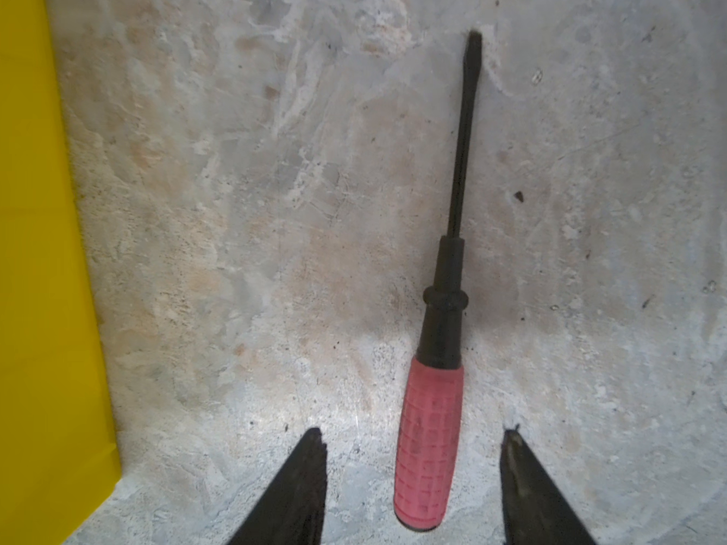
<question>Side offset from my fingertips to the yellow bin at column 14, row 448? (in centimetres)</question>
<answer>That's 12.0 cm to the left.</answer>
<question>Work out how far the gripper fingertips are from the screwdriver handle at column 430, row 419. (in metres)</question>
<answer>0.039 m from the fingertips.</answer>
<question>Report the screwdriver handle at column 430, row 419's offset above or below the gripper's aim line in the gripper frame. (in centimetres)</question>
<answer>You'd move 2.6 cm down.</answer>
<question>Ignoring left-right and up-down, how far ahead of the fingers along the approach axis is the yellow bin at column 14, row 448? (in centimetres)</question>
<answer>Around 1.1 cm forward.</answer>
